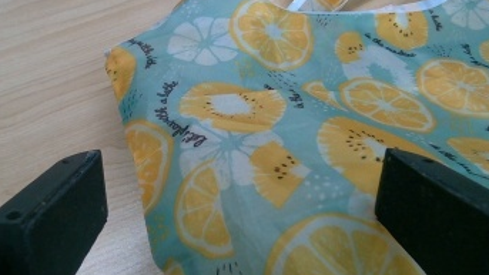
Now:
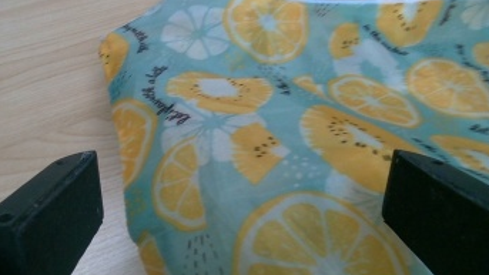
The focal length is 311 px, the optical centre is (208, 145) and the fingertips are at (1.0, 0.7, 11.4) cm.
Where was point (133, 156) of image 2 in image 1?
[151, 179]
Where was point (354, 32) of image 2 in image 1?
[357, 39]
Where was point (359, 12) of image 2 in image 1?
[358, 21]
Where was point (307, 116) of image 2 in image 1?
[323, 131]
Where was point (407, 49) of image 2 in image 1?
[413, 51]
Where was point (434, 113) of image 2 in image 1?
[447, 114]
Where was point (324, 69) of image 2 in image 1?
[333, 73]
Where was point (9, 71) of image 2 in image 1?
[22, 106]
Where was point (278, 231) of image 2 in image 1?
[307, 256]
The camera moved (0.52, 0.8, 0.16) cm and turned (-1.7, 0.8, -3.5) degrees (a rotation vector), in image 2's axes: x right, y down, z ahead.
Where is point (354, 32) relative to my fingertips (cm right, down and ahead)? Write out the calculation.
In image 1: (357, 39)
Lens distortion: small
Without the rotation = (357, 39) rotated by (1.7, -0.8, 3.5) degrees = (360, 39)
Parallax in y = 39 - 32 = 7 px, too small to triangulate
Estimated depth ~ 19.2 cm
Right of the camera ~ 9.1 cm
Down from the camera ~ -7.1 cm
From the fingertips = (right, down, depth) - fingertips = (9.1, -7.1, 19.2) - (1.0, 0.7, 11.4) = (8.1, -7.8, 7.8) cm
Is that point where the fingertips would close? no
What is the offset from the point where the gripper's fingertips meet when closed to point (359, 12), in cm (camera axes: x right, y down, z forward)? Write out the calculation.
In image 1: (358, 21)
Lens distortion: small
Without the rotation = (358, 21) rotated by (1.7, -0.8, 3.5) degrees = (362, 20)
Parallax in y = 20 - 12 = 8 px, too small to triangulate
Estimated depth ~ 19.5 cm
Right of the camera ~ 9.6 cm
Down from the camera ~ -8.5 cm
From the fingertips = (right, down, depth) - fingertips = (9.6, -8.5, 19.5) - (1.0, 0.7, 11.4) = (8.6, -9.2, 8.1) cm
Is that point where the fingertips would close? no
